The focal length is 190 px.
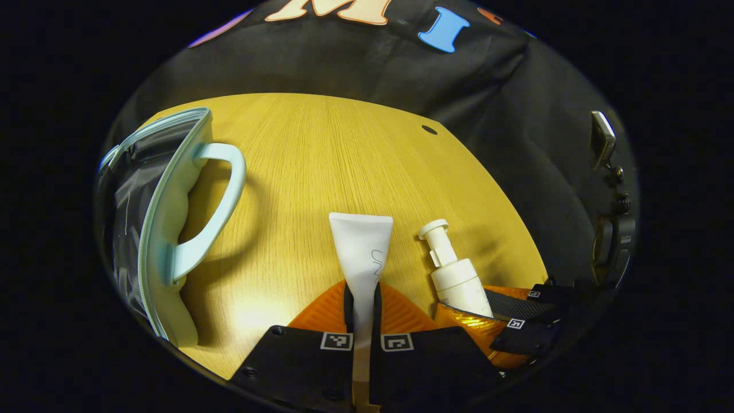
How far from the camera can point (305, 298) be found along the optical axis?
0.433 feet

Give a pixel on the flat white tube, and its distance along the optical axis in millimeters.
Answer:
[362,253], 133 millimeters

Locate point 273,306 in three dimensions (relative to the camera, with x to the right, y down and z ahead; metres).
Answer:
(-0.077, 0.090, 0.118)

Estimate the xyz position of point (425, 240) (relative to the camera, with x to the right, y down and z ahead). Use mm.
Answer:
(71, 42, 213)

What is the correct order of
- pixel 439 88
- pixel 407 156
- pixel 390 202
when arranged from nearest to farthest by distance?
pixel 390 202 → pixel 407 156 → pixel 439 88

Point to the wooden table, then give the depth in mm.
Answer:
(344, 155), 278 mm

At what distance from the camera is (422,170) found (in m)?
0.317

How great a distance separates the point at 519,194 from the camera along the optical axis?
607 millimetres

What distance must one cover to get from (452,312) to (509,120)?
90.1 cm

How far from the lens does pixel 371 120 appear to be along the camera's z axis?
1.315ft

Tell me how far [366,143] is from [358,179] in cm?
11.7

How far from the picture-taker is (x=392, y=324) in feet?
0.268

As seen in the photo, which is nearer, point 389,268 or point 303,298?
point 303,298

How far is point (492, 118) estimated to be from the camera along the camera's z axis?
55.5 cm

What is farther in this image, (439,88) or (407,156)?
(439,88)

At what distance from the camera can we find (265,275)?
13.3 centimetres

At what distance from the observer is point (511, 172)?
0.634 meters

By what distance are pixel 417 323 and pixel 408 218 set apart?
0.163m

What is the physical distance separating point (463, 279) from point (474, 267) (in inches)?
3.59
